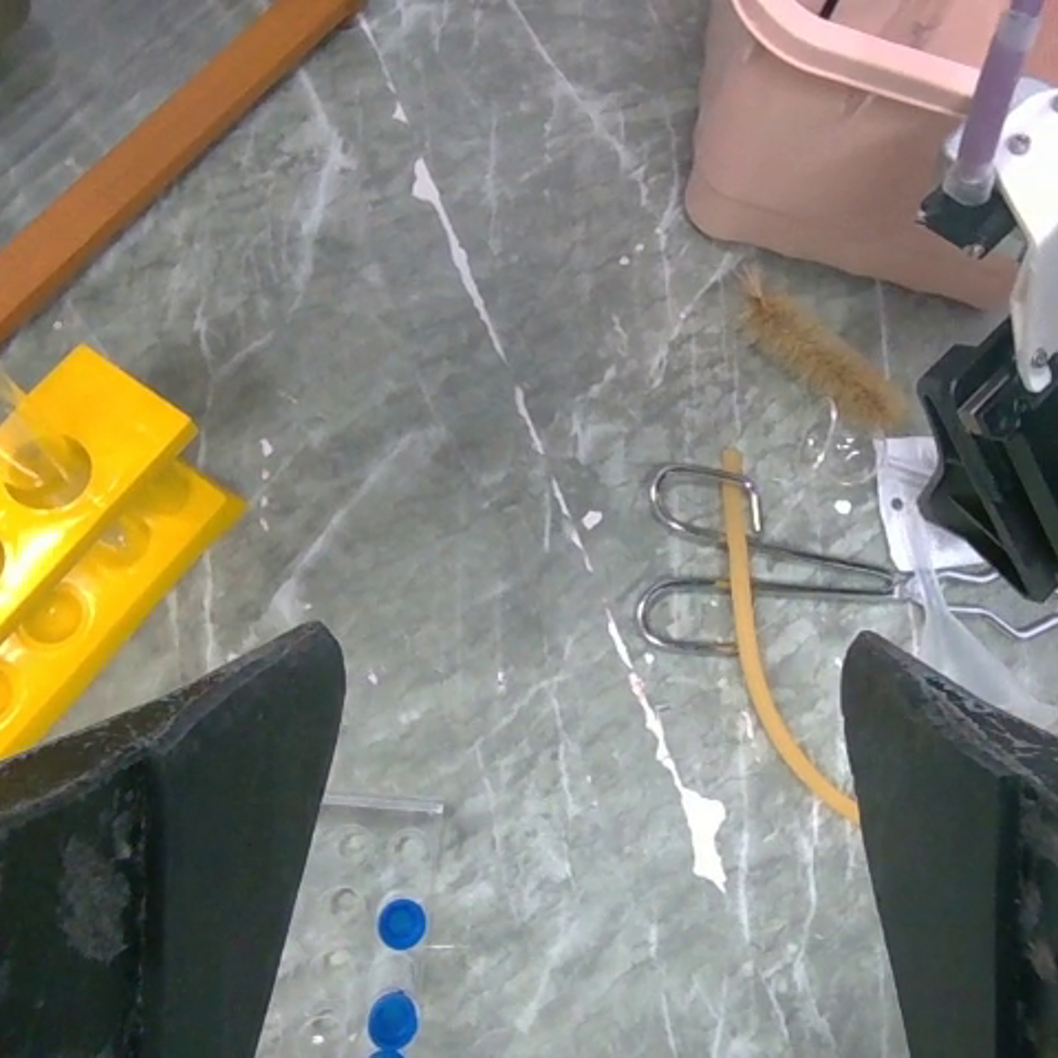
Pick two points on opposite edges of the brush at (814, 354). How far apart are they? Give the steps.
Real span ≈ 9.4 cm
Opposite edges: (741, 292), (899, 427)
Apparent span = √((899 − 741)² + (427 − 292)²) = 208 px
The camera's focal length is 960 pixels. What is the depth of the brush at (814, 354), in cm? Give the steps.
Depth = focal length × real span ÷ apparent span = 960 × 9.4 ÷ 208 = 43.4 cm
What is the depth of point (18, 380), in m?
0.350
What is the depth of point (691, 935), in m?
0.353
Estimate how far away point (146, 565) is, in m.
0.329
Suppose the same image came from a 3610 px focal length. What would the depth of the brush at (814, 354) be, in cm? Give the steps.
Depth = focal length × real span ÷ apparent span = 3610 × 9.4 ÷ 208 = 163.1 cm
